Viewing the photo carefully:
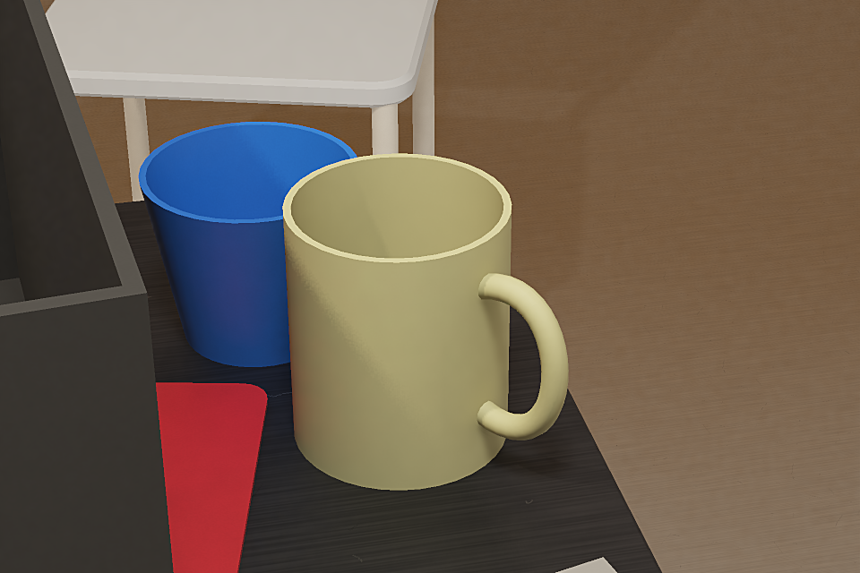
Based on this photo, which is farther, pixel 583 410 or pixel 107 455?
pixel 583 410

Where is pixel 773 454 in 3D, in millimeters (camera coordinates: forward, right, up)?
(2220, 399, -195)

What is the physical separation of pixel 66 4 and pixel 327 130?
805 mm

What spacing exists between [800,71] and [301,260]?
2.543 m

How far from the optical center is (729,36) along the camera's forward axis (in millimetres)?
3260

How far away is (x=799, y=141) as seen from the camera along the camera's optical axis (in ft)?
9.560

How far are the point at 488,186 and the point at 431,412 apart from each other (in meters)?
0.091

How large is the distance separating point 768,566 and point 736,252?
676mm

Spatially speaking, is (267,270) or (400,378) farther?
(267,270)

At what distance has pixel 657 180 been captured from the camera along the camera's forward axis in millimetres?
2808

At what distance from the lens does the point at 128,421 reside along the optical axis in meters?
0.450

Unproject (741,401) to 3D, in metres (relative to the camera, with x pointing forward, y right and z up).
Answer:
(2.313, 0.376, -0.139)

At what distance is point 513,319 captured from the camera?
841 mm

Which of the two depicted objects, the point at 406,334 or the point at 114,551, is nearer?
the point at 114,551

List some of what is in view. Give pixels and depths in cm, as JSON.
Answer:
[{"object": "mug", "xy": [408, 323], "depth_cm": 69.6}]

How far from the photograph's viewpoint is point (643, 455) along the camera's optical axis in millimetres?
2219

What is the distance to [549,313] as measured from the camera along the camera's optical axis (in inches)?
27.22

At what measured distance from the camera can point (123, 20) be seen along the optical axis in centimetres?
216.0
